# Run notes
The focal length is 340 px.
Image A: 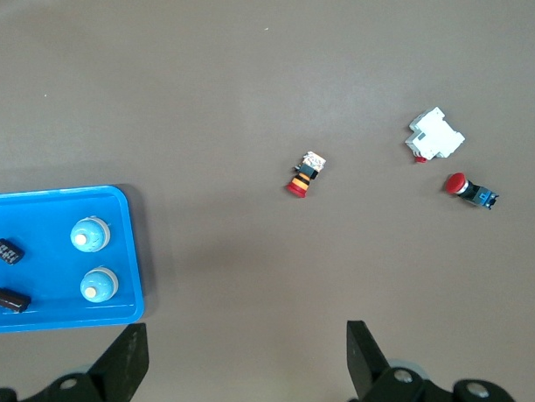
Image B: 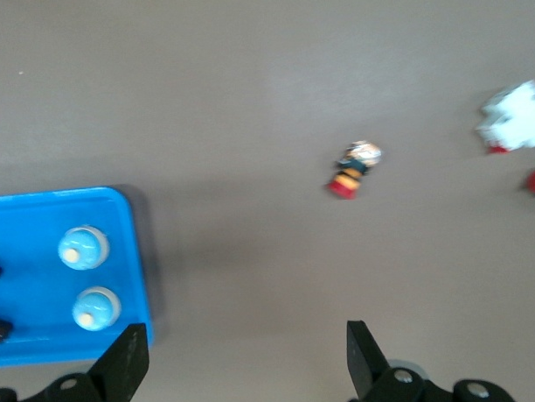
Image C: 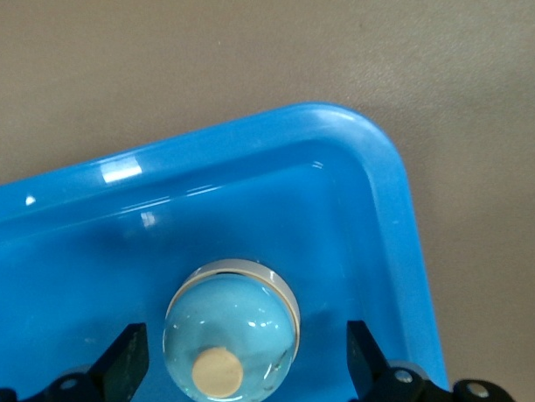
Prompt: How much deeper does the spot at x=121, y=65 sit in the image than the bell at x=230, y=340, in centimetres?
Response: approx. 2.8 cm

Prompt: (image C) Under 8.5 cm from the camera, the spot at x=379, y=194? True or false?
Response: false

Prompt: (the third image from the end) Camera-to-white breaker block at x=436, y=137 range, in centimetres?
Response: approx. 55.6 cm

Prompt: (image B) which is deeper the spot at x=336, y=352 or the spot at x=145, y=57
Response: the spot at x=336, y=352

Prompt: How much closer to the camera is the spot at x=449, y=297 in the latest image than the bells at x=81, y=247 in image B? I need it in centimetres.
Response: 31.1 cm

